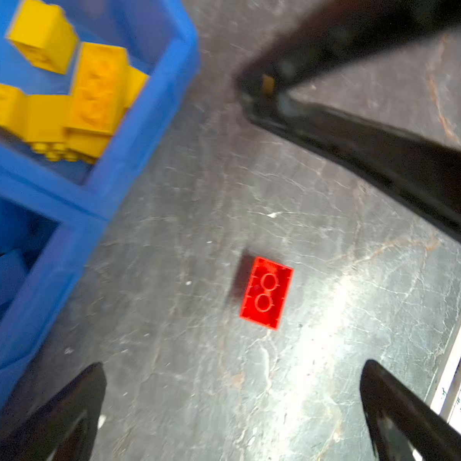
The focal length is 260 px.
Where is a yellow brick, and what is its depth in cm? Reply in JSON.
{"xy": [101, 74], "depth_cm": 19.3}
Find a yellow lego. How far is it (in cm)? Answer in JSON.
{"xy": [42, 34], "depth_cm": 21.9}
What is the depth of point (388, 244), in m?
0.238
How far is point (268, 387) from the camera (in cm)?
22.0
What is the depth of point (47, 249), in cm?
17.4
